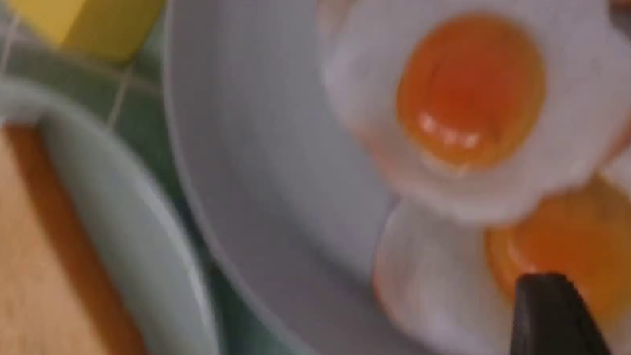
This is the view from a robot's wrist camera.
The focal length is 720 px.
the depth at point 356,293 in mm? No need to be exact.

Close to 207 millimeters.

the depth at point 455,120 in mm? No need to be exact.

Close to 190 millimeters.

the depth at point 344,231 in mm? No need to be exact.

Close to 212 millimeters.

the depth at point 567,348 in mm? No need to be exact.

Close to 91 millimeters.

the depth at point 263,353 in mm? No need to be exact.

Close to 226 millimeters.

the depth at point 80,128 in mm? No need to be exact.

Close to 233 millimeters.

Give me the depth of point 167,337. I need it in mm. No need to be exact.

Point 167,337 sits about 231 millimeters away.

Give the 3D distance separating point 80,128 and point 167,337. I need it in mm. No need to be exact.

Best guess: 71 millimeters.

